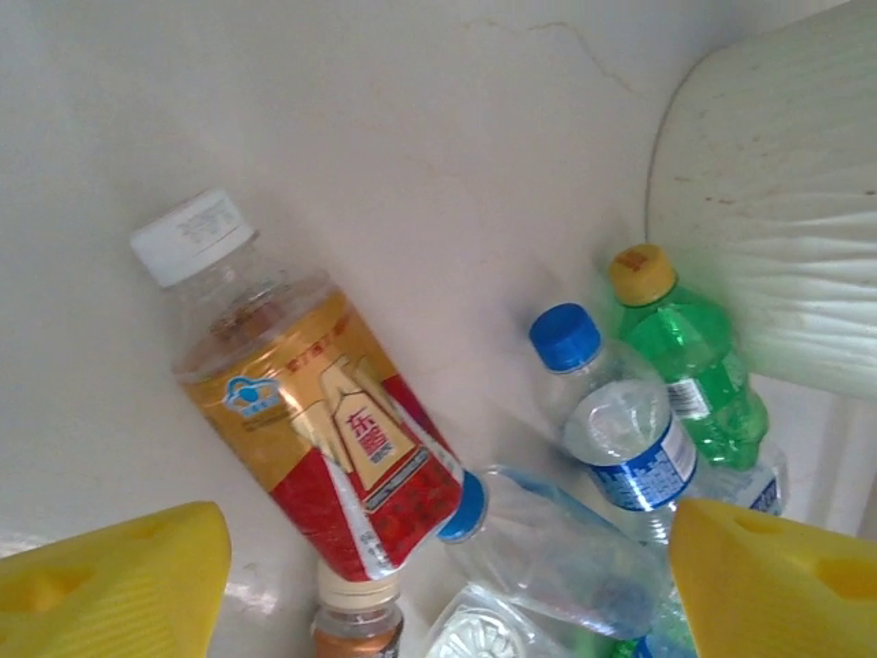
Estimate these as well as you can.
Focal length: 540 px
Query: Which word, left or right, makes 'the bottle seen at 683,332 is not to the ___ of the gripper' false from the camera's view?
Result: right
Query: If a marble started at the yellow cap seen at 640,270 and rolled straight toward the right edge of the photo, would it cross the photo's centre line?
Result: no
